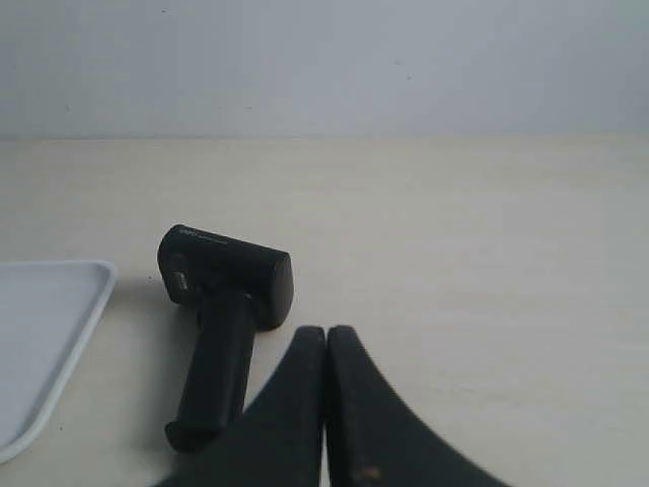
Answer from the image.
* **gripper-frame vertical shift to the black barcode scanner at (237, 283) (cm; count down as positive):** 9.0
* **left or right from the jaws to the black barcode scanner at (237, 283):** left
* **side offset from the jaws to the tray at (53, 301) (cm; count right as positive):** -21.4
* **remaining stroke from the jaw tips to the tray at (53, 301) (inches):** 10.1
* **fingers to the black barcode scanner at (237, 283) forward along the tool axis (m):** 0.217
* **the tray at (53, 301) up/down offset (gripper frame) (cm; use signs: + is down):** 12.6
